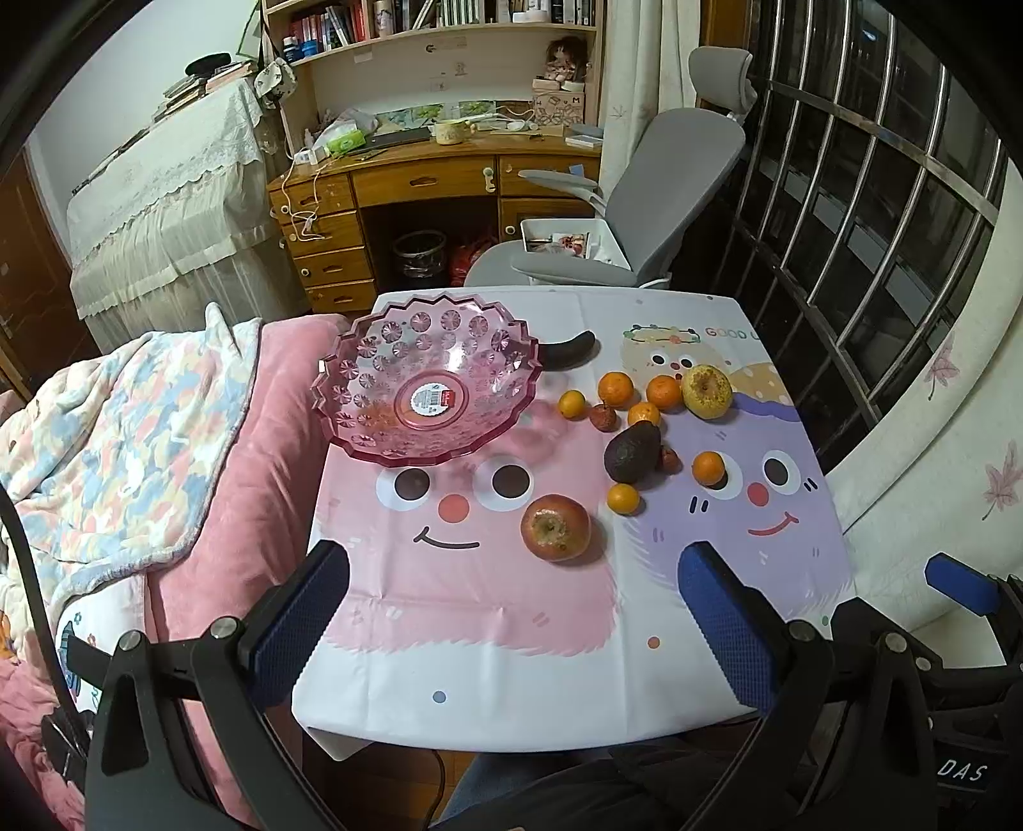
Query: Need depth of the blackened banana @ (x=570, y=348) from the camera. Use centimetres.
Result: 52 centimetres.
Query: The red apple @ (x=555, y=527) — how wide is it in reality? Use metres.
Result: 0.07 metres.
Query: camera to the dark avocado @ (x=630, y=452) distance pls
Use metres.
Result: 0.40 metres.
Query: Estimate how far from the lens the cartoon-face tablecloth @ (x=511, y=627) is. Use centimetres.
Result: 35 centimetres.
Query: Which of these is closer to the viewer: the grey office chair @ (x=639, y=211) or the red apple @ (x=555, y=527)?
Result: The red apple.
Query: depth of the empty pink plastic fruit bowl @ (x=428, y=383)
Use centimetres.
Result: 53 centimetres.
